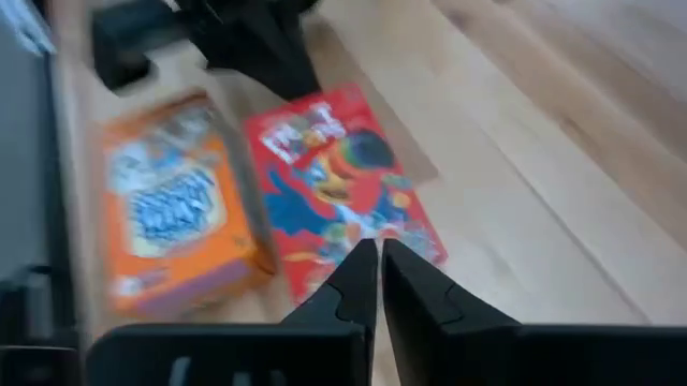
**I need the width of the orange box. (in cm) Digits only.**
7.1

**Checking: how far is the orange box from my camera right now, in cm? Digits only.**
17.1

